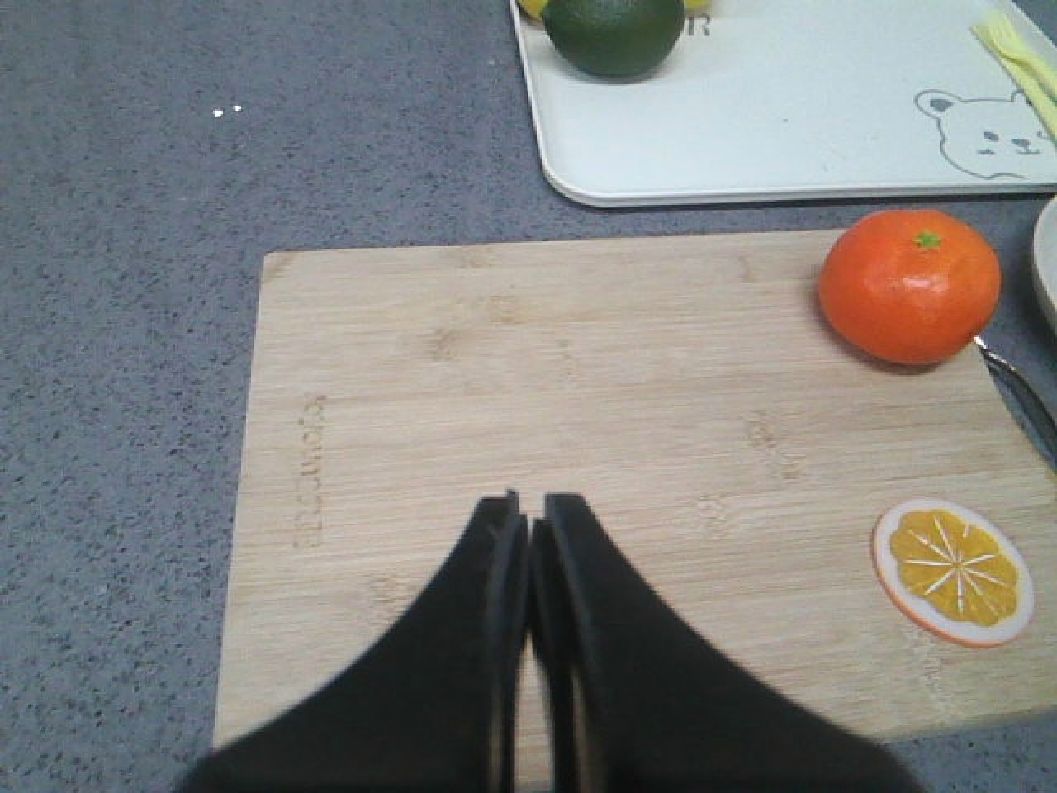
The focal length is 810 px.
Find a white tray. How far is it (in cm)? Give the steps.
Location: (783, 99)
Endpoints: (530, 103), (1024, 103)
Size in the image = 1024 − 530 = 494 px
Actual size ≈ 32.4 cm
Distance = focal length × actual size ÷ size in the image = 810 × 32.4 ÷ 494 = 53.1 cm
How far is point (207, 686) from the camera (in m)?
0.279
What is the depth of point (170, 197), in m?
0.426
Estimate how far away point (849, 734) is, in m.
0.061
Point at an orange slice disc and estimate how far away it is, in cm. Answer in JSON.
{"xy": [952, 570], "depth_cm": 30.6}
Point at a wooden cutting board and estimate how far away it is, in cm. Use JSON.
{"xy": [666, 379], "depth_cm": 35.7}
